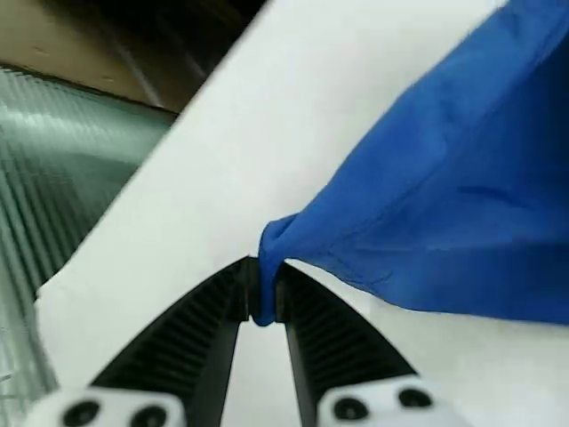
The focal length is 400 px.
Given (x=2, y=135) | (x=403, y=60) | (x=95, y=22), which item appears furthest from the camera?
(x=95, y=22)

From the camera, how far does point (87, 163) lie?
3.519 feet

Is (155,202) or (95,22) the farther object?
(95,22)

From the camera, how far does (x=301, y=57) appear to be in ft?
1.24

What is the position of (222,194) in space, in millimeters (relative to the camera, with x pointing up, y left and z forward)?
(20, 64, 416)

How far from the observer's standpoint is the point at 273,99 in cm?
39.2

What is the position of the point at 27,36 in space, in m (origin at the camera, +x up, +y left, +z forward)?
(0.536, 0.780, 1.213)

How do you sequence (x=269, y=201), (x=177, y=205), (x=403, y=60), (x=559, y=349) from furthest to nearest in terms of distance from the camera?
1. (x=177, y=205)
2. (x=269, y=201)
3. (x=403, y=60)
4. (x=559, y=349)

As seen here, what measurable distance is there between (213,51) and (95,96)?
48.7 cm

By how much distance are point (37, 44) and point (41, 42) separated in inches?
1.08

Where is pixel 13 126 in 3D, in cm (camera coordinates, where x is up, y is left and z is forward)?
(21.2, 66.0, 98.1)

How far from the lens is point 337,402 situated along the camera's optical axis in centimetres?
7.5

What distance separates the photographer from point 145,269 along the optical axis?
0.47 m

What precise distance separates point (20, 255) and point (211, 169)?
1.772 ft

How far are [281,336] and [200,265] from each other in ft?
0.39

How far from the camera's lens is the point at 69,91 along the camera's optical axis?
3.931ft

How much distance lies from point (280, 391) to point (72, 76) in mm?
1241

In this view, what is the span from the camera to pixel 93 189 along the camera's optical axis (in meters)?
1.03

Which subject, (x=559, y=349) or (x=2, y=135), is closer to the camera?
(x=559, y=349)

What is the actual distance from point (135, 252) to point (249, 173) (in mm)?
186

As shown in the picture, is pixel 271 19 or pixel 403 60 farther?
pixel 271 19

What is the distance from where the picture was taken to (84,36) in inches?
55.56

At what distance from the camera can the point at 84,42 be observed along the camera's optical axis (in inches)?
55.00
